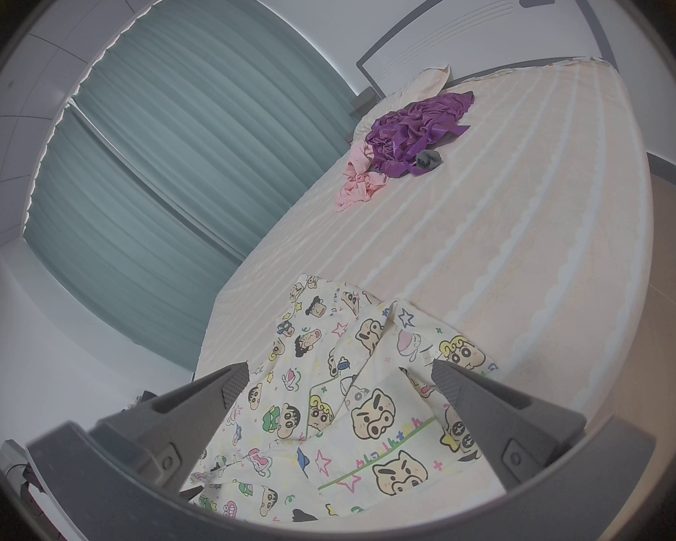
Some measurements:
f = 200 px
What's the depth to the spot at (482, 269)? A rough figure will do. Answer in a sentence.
The z-distance from the camera to the spot at (482, 269) is 20 cm.
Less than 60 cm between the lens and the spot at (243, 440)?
yes
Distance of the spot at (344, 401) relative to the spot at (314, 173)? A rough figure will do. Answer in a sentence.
The distance from the spot at (314, 173) to the spot at (344, 401) is 169 cm.
